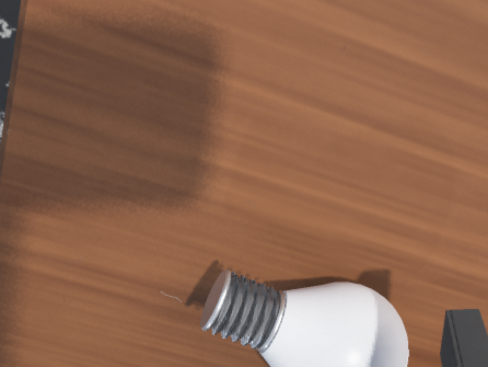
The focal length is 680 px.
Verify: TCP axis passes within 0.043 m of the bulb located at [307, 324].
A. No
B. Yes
B
